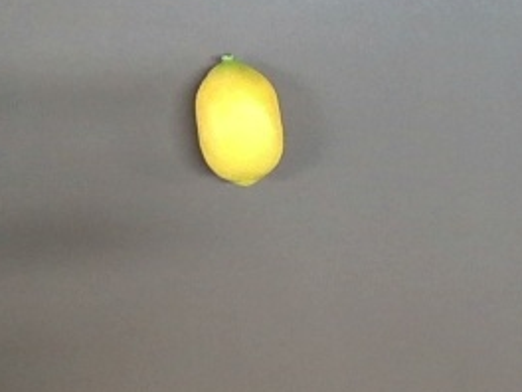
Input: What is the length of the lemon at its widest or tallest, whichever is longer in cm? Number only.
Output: 8.7
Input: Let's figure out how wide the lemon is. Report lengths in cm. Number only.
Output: 5.8
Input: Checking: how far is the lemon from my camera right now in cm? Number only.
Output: 52.6
